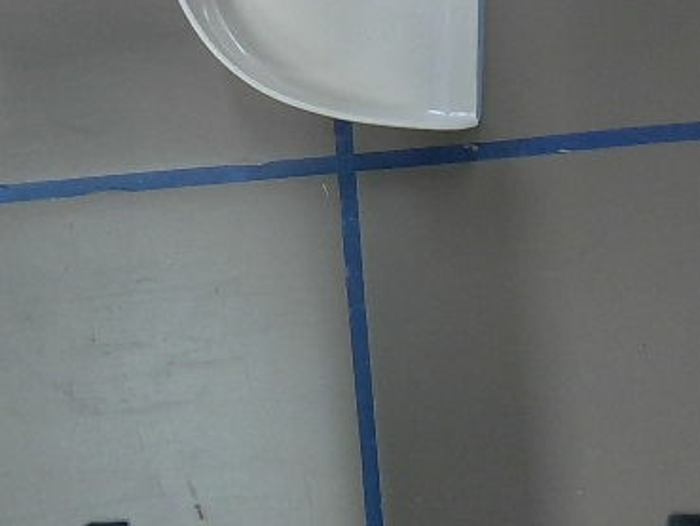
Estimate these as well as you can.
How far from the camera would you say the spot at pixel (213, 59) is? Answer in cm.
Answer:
48.4 centimetres
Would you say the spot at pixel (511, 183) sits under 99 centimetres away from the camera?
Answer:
Yes
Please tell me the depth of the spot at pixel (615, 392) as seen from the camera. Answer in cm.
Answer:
51.2 centimetres
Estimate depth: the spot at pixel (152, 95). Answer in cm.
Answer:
48.5 centimetres
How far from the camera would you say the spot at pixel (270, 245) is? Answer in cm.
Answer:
49.5 centimetres
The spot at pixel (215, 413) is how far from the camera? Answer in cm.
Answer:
50.4 centimetres
